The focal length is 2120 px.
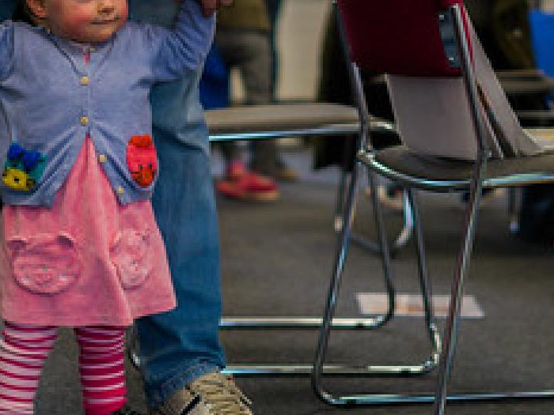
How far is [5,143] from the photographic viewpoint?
2.67 m

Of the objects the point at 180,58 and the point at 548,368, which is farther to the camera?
the point at 548,368

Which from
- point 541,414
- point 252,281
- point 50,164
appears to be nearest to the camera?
point 50,164

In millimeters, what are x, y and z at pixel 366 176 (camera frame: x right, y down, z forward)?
(321, -111, 7654)

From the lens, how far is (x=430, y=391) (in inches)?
134

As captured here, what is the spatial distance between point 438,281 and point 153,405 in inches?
88.7

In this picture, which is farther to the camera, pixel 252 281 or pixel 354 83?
pixel 252 281

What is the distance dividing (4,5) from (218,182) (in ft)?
17.3

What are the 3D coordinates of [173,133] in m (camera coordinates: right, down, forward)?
(-0.14, -0.10, 2.87)

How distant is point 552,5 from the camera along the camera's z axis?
1147 cm

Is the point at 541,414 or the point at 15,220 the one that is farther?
the point at 541,414

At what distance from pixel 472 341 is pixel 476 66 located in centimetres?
137

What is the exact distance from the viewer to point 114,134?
266cm

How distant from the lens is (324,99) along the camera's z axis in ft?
20.9

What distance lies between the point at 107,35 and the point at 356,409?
32.7 inches

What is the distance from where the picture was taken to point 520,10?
6212 mm

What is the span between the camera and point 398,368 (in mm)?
3544

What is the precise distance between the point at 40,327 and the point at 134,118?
0.29m

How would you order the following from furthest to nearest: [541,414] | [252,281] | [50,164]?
[252,281] > [541,414] > [50,164]

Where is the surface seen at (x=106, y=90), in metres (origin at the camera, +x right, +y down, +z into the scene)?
(-0.21, -0.15, 2.67)

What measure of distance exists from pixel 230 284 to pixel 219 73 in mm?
2587

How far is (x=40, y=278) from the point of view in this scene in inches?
102

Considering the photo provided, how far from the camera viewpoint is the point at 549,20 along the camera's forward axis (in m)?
8.58
